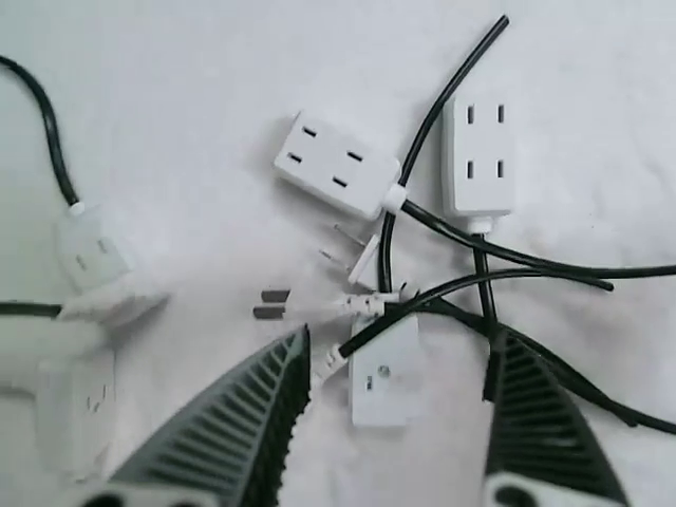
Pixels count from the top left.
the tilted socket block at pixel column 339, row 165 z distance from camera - 0.185 metres.
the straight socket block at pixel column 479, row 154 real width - 0.027 metres.
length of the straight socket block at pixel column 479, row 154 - 0.046 metres.
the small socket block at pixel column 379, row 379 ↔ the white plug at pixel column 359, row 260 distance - 0.049 metres.
